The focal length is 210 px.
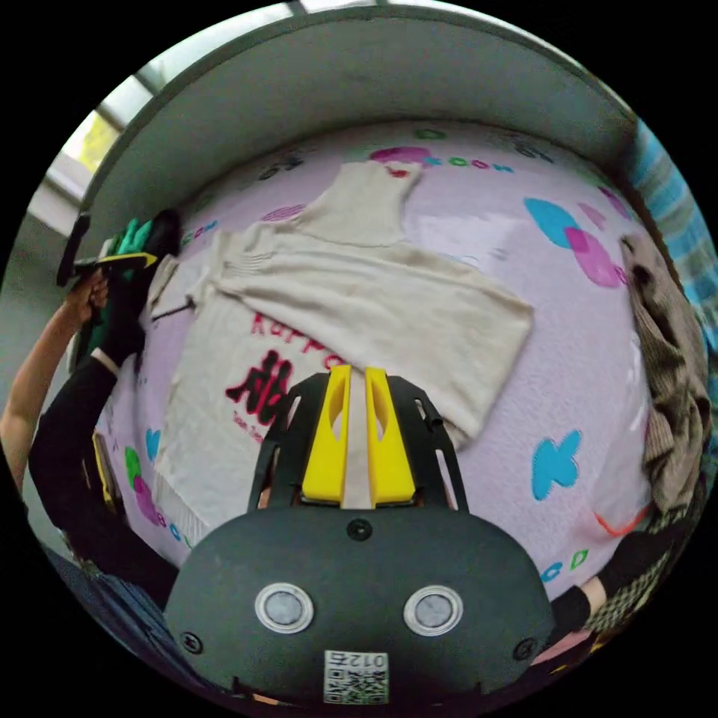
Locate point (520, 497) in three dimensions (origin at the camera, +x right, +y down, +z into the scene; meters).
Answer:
(0.170, 0.141, 0.157)

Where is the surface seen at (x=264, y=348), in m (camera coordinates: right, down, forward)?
(-0.119, -0.021, 0.243)

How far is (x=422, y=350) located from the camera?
20.8cm

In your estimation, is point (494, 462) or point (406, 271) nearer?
point (494, 462)

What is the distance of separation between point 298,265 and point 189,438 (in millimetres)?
306

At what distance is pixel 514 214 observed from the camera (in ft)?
0.704

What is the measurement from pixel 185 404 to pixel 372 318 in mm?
315

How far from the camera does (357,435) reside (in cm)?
20.4

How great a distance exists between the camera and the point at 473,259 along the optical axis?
0.703 ft

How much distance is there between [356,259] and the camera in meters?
0.242

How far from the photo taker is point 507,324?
0.626ft

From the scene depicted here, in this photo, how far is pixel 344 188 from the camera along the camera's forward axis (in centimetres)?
26.6

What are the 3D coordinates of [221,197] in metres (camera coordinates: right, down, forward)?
(-0.376, -0.452, 0.380)

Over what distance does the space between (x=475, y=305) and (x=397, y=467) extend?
201 mm

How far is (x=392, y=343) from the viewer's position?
0.696 feet

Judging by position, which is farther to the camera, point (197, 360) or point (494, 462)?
point (197, 360)

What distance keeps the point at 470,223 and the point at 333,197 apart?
8.13 inches

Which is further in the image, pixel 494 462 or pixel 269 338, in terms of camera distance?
pixel 269 338

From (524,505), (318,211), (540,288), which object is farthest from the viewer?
(318,211)

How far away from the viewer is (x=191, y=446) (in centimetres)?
24.7

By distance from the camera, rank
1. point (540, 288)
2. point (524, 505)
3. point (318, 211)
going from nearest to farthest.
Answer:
point (524, 505) → point (540, 288) → point (318, 211)

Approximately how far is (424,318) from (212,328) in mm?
301

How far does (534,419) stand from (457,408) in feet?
0.311
